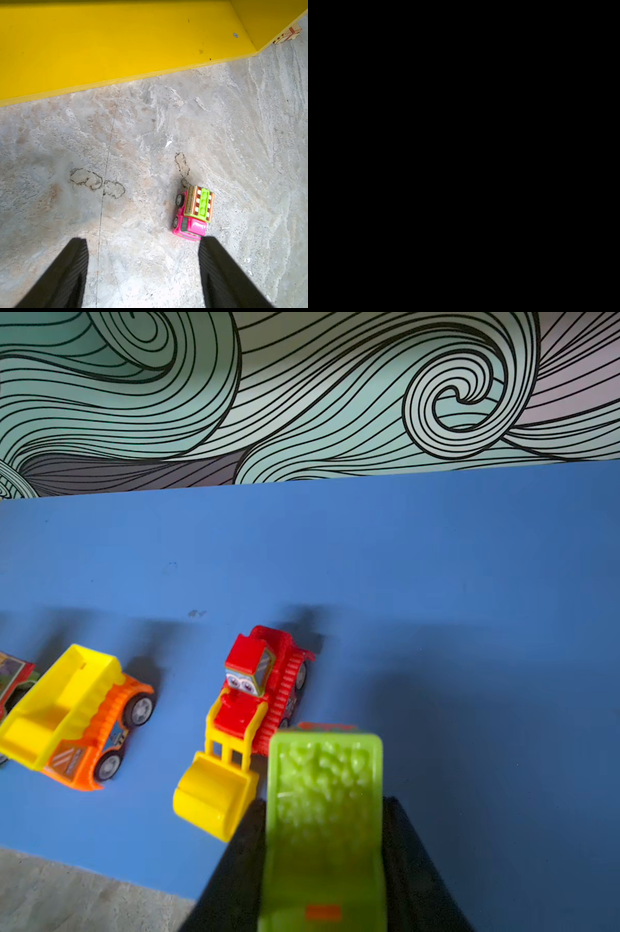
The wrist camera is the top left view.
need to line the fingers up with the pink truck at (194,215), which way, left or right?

Right.

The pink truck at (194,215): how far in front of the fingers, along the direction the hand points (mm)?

78 millimeters.

